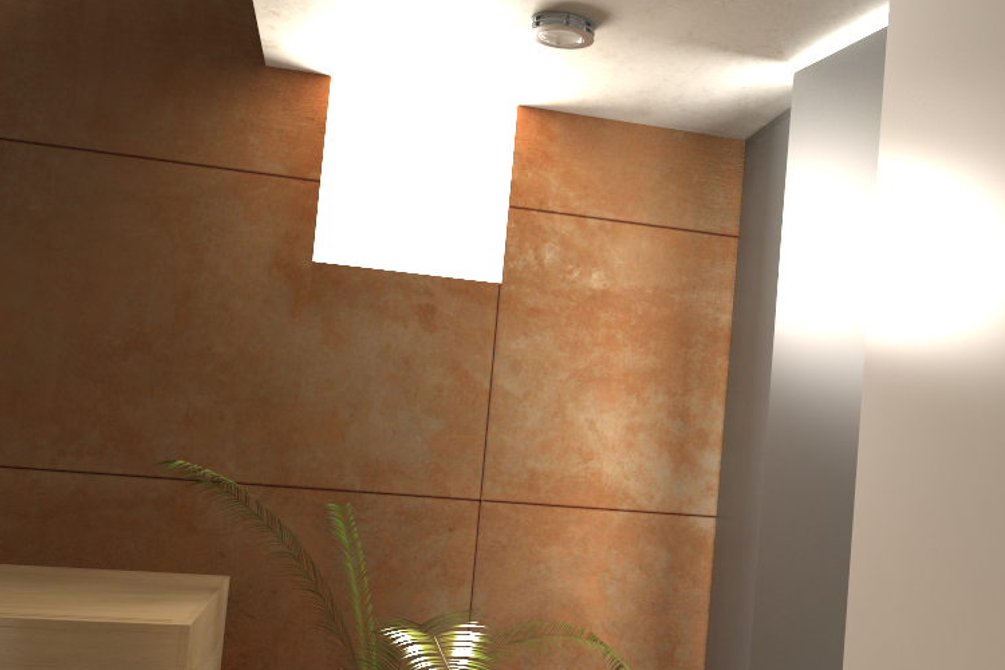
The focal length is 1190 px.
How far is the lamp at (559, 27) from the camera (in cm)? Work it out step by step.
Endpoints: (532, 28), (594, 31)
Actual size ≈ 16.5 cm
Size in the image = √((594 − 532)² + (31 − 28)²) = 62 px
Distance = focal length × actual size / size in the image = 1190 × 16.5 / 62 = 316.7 cm
